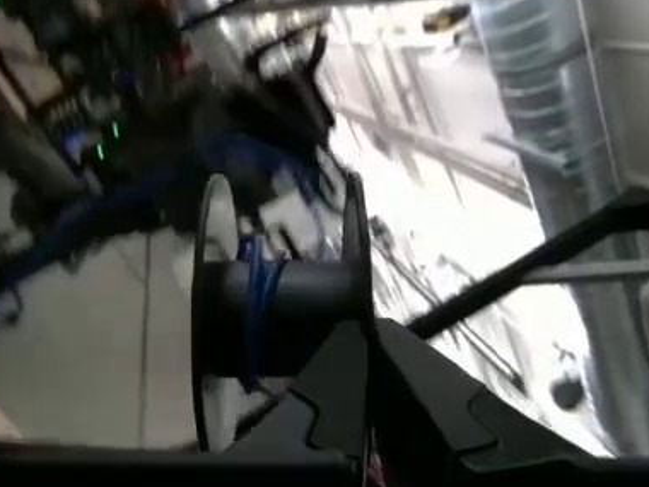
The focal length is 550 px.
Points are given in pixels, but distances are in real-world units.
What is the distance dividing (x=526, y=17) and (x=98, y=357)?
287.1cm

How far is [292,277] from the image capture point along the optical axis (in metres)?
0.121

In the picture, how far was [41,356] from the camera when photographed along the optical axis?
260.2cm

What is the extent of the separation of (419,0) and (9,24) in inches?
66.02

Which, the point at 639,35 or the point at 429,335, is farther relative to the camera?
the point at 639,35

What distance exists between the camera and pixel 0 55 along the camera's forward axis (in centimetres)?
183.4

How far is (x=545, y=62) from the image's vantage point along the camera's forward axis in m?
2.529

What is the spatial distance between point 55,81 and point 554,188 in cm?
242.1

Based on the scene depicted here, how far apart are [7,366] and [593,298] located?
304.1 cm

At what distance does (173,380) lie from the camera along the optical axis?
4166 mm

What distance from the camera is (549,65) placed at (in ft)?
8.318

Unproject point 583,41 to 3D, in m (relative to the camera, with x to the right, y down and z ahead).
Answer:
(1.160, -0.904, 2.506)

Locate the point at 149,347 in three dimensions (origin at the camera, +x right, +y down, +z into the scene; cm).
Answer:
(-129.9, 77.3, 406.0)

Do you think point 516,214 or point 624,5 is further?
point 516,214

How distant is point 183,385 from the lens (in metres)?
4.335

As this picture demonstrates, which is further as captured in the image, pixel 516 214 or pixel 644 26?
pixel 516 214

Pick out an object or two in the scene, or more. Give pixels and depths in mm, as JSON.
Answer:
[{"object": "spool", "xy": [270, 305], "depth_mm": 118}]

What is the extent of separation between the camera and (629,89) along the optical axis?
2.626 meters
